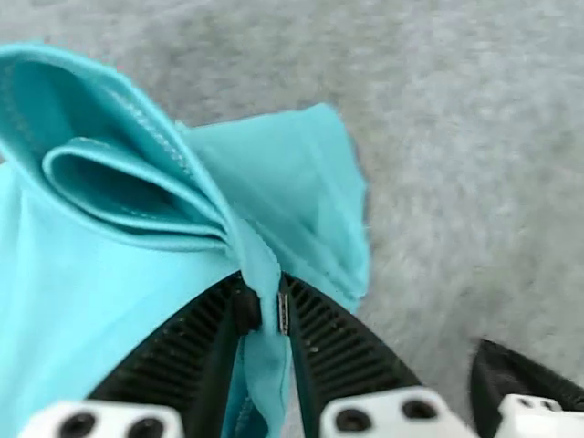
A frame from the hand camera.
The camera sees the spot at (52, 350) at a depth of 18.3 cm.
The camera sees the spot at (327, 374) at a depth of 8.6 cm.
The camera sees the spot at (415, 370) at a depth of 23.7 cm.
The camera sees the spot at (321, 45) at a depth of 23.2 cm.
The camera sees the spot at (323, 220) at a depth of 21.6 cm.
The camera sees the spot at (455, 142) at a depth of 25.1 cm.
